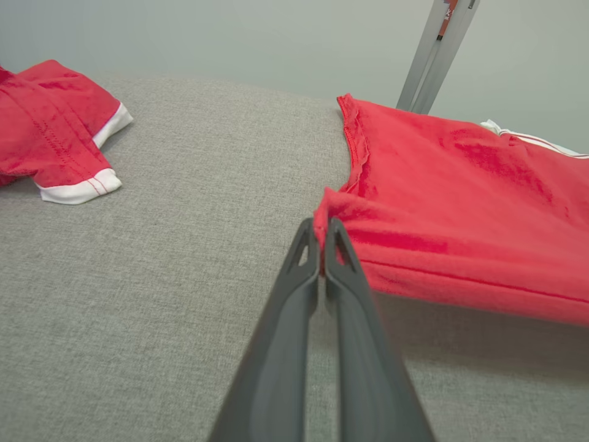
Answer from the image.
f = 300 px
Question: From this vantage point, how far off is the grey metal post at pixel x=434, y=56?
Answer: approximately 58.2 centimeters

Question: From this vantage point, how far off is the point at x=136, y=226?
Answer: approximately 20.6 centimeters

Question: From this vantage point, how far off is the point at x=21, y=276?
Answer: approximately 17.6 centimeters

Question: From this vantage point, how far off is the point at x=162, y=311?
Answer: approximately 17.0 centimeters

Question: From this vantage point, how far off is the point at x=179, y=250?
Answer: approximately 19.5 centimeters

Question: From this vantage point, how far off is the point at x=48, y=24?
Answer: approximately 63.3 centimeters

